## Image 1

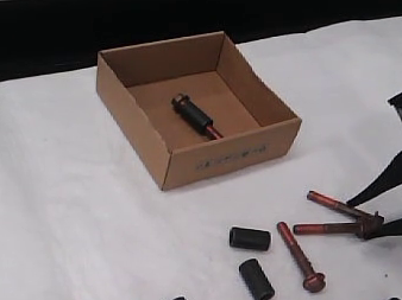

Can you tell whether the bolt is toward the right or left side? right
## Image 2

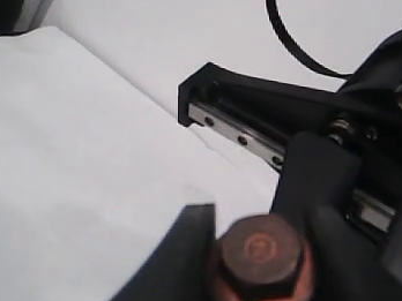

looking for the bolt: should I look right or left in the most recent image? right
